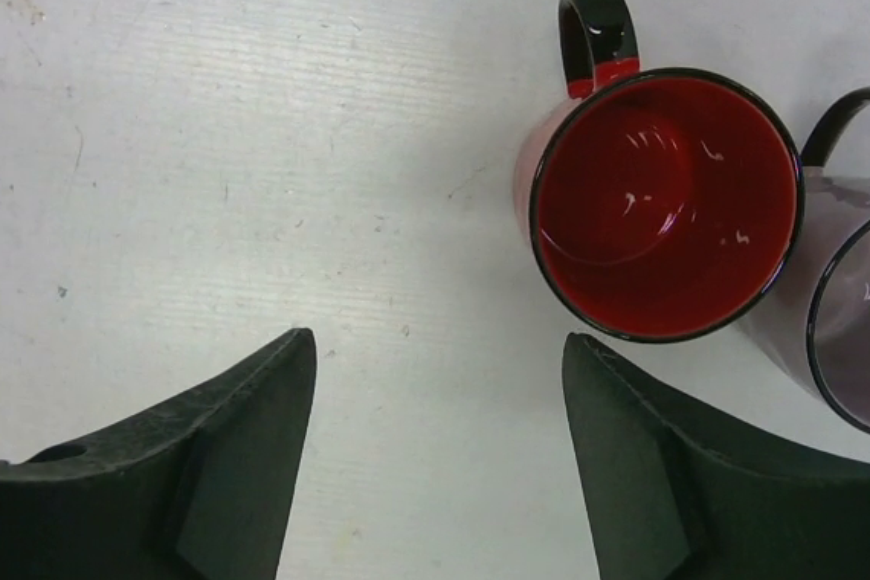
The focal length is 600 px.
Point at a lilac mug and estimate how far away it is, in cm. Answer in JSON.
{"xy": [847, 321], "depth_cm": 27.7}
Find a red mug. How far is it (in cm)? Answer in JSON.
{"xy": [658, 183], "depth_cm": 26.4}
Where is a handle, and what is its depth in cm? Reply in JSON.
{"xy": [597, 35], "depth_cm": 18.5}
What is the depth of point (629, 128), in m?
0.257
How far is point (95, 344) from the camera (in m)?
0.289
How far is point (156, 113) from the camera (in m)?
0.264
